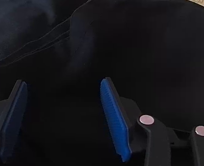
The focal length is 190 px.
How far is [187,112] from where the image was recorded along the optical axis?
11.6 centimetres

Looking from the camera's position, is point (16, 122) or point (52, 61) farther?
point (52, 61)

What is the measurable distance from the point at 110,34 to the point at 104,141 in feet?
0.269

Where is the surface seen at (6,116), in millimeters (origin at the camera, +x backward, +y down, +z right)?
(-80, 17, -42)

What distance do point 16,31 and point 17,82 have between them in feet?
0.283

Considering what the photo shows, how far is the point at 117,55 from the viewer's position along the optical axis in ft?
0.475

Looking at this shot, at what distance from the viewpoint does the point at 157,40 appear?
0.504 feet

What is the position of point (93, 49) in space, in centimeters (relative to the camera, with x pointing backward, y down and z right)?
(-14.1, -2.4, -0.6)

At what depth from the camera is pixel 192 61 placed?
0.138 metres

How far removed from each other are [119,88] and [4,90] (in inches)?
3.14

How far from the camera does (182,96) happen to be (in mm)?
123

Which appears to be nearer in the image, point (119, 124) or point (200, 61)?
point (119, 124)

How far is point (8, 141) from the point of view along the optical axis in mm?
74

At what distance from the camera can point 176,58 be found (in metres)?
0.141

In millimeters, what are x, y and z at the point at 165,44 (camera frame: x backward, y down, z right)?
(-151, -29, 53)

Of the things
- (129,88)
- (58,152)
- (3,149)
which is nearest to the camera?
(3,149)

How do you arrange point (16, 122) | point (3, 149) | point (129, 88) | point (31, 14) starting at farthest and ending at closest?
point (31, 14), point (129, 88), point (16, 122), point (3, 149)

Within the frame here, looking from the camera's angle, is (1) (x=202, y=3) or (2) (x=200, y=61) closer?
(2) (x=200, y=61)

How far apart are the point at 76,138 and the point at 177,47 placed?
0.336 feet

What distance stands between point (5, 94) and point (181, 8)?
170mm

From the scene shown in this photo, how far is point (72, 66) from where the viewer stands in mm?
135

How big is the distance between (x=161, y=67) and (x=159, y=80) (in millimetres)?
12

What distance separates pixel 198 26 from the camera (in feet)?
0.509
